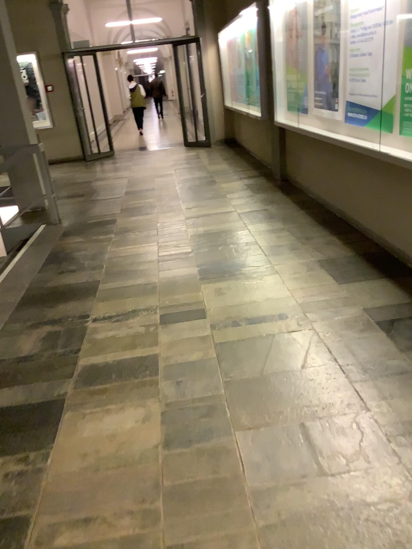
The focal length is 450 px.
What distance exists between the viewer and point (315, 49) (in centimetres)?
432

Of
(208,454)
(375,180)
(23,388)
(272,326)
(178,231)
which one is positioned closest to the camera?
(208,454)

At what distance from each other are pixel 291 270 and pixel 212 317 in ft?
2.79

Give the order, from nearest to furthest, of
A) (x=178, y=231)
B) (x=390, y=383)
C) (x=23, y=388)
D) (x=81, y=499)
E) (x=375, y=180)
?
(x=81, y=499), (x=390, y=383), (x=23, y=388), (x=375, y=180), (x=178, y=231)

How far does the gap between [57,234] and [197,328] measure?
2.72 m

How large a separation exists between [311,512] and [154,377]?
1.04 m

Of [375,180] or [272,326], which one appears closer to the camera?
[272,326]

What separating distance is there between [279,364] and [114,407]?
2.75 ft

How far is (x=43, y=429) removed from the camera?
204 cm

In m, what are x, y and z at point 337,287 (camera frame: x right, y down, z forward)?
(0.88, 0.13, 3.02)

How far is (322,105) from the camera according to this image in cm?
436

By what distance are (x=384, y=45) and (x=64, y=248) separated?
10.3ft

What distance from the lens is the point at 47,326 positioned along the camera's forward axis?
2.94 m

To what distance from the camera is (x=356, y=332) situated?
2492 millimetres

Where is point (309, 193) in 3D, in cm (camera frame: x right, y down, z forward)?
(113, -82, 493)

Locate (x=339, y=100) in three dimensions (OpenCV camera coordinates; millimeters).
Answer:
(1152, -1442, 3896)

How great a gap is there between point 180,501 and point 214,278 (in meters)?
1.91

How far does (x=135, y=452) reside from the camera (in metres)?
1.84

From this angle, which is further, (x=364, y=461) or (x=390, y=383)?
(x=390, y=383)

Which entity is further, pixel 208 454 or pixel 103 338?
pixel 103 338

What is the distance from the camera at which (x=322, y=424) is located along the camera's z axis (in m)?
1.88

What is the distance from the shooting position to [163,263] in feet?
12.2

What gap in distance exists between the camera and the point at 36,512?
1.62 m
